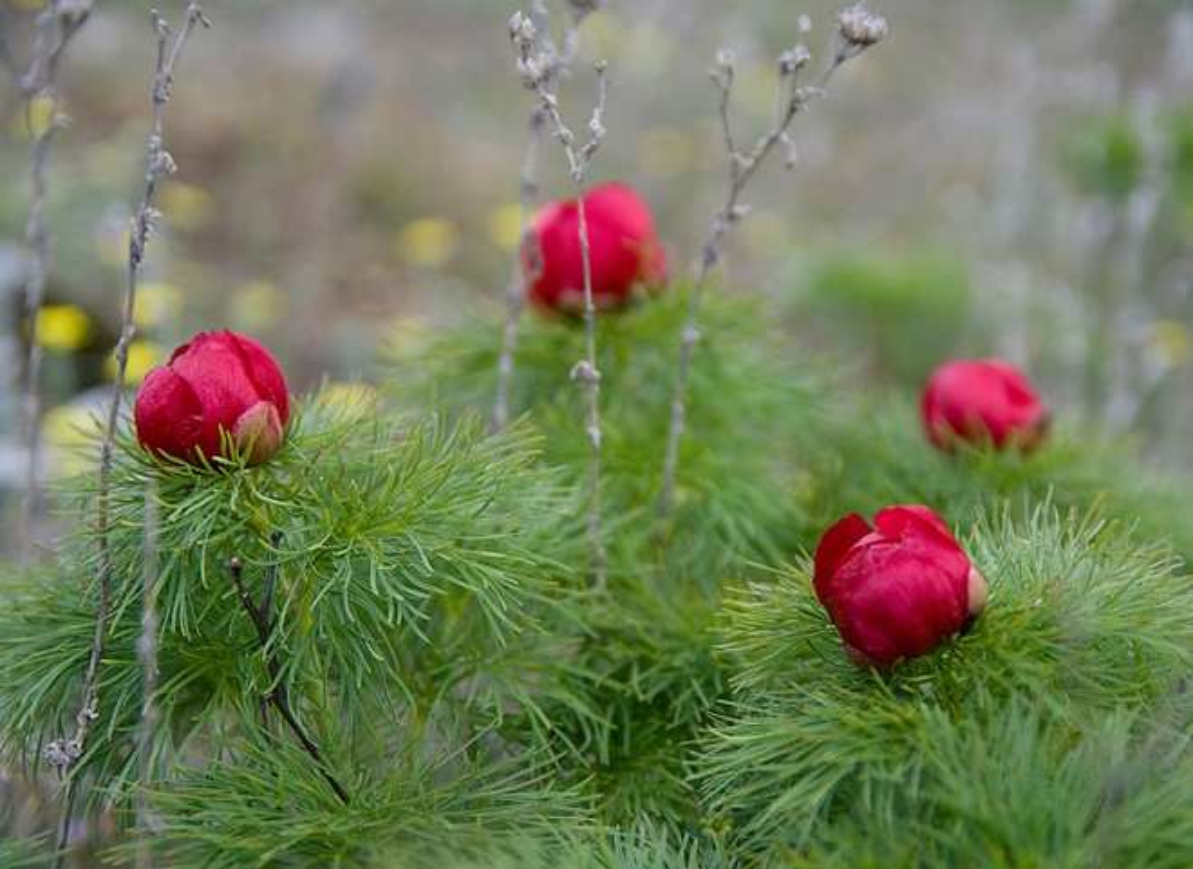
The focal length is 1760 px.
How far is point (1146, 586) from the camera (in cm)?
46.8
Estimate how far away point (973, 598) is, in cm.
44.9
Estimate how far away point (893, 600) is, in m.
0.443
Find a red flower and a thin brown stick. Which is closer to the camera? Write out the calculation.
Red flower: at (895, 584), depth ≈ 44.3 cm
Thin brown stick: at (738, 177), depth ≈ 53.7 cm
Comparison: 44.3 < 53.7
Closer: red flower
